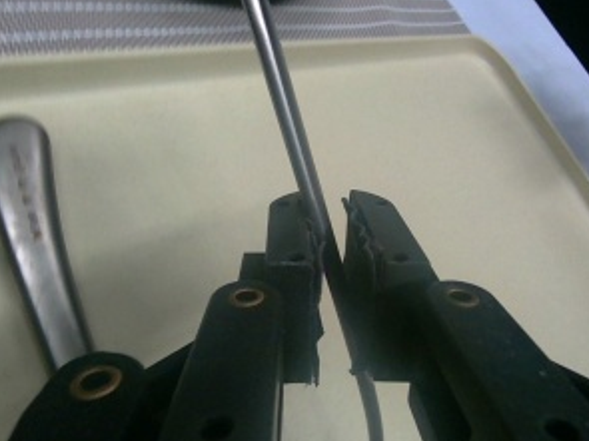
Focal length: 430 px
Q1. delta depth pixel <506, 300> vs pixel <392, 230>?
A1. 13.1cm

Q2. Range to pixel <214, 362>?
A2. 5.6cm

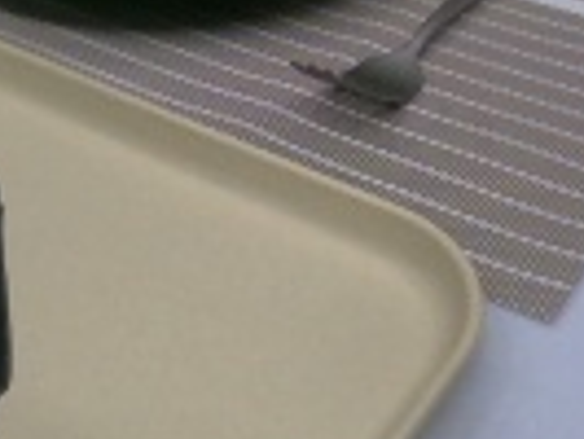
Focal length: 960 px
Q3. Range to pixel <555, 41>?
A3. 32.0cm

